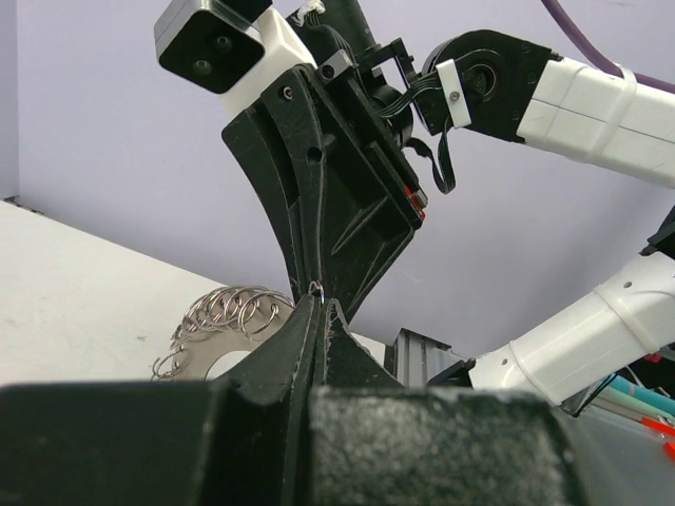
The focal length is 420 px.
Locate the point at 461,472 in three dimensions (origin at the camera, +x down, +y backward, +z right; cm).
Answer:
(1.5, -2.9, 0.9)

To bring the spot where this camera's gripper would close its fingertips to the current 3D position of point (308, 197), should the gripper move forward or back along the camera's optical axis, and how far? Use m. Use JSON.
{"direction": "forward", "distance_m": 0.036}

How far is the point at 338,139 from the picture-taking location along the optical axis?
198 mm

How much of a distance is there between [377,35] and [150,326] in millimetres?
484

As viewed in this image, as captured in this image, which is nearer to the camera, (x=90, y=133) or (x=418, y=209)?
(x=418, y=209)

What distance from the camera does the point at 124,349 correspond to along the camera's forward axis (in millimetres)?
498

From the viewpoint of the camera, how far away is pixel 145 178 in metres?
0.699

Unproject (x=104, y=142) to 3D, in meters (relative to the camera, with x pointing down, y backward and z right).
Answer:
(-0.192, -0.687, -0.385)

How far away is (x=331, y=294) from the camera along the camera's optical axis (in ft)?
0.566

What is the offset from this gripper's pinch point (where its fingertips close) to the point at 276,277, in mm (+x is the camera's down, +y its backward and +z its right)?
(18, -580, -97)

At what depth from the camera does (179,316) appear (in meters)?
0.581

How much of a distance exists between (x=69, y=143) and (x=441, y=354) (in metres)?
0.728

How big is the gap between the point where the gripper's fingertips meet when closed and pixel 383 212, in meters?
0.077

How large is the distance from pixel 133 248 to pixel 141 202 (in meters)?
0.092

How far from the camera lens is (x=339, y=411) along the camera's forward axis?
0.106 ft

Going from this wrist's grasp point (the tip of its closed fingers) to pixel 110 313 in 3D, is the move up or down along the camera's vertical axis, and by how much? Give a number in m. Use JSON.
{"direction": "down", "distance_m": 0.057}

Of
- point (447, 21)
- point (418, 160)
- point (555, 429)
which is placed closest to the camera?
point (555, 429)

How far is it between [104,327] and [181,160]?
11.63 inches

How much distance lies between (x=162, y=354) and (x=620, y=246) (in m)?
0.663

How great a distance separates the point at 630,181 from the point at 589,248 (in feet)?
0.353

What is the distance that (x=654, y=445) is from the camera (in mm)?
669

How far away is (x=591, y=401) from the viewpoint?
2.162ft

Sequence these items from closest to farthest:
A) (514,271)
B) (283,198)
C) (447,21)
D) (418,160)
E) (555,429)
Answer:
(555,429)
(283,198)
(447,21)
(418,160)
(514,271)

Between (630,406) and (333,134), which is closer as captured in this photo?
(333,134)

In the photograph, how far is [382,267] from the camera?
0.199 meters

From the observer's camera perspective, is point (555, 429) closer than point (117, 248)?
Yes

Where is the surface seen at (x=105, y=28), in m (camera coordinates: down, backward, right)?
(-0.344, -0.617, -0.345)
